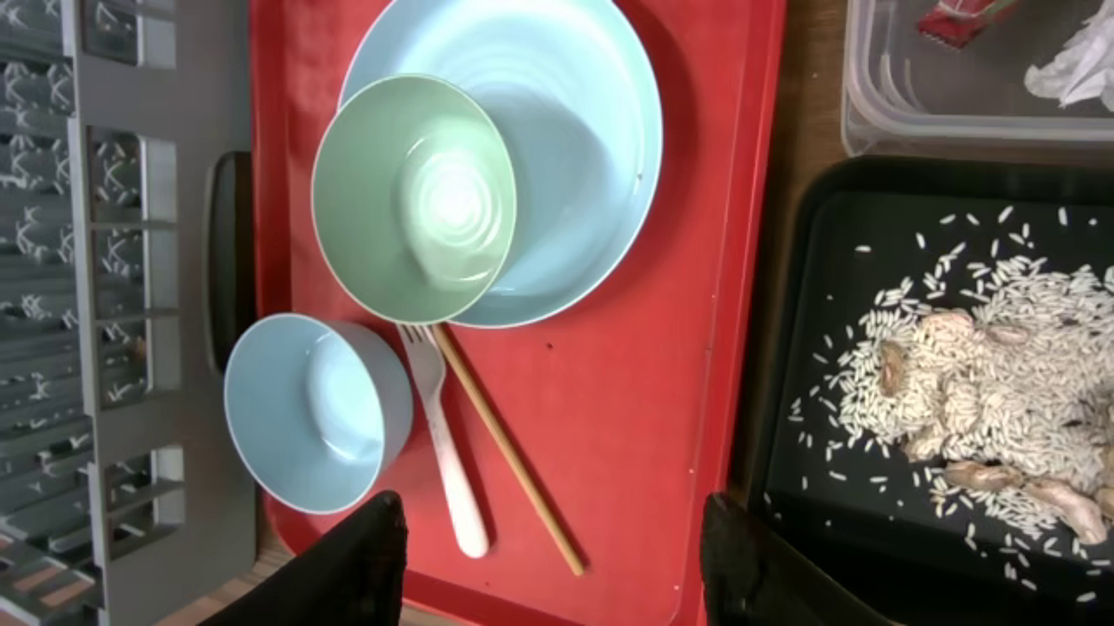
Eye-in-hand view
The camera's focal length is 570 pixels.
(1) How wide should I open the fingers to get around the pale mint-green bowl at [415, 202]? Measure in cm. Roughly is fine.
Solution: 11
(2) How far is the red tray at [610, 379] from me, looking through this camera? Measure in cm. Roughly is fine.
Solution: 30
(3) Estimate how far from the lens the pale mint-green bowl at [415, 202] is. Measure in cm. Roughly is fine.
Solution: 32
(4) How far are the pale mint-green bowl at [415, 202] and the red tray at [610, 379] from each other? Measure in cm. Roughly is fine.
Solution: 15
